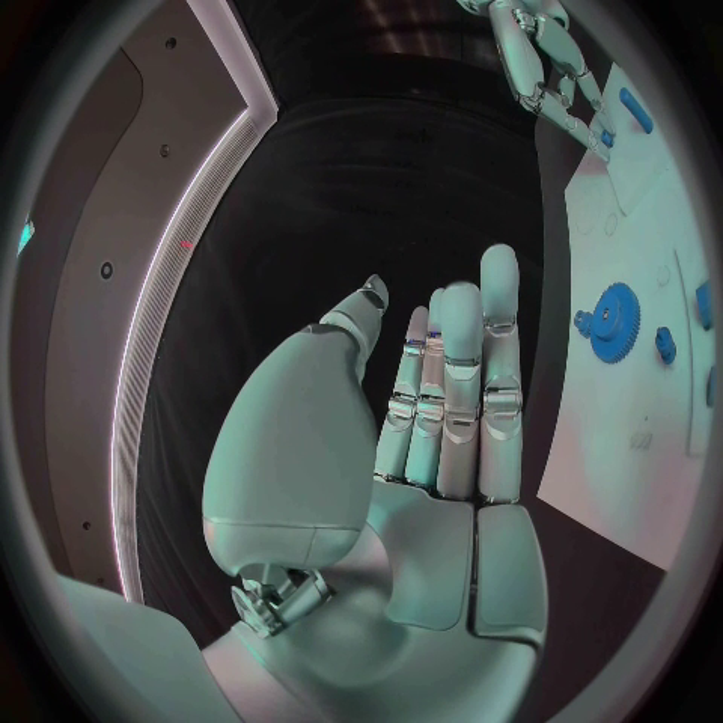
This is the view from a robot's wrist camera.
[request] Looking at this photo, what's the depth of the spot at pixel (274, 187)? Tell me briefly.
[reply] Its depth is about 83.2 cm.
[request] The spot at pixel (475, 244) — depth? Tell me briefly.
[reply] About 54.9 cm.
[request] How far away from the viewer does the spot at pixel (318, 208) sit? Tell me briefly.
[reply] Roughly 72.0 cm.
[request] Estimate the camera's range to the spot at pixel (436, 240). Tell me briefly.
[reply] Its depth is about 58.2 cm.
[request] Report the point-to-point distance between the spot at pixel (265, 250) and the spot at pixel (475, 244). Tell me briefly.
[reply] ~79.0 cm
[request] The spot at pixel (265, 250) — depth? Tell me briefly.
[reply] 75.2 cm, roughly.
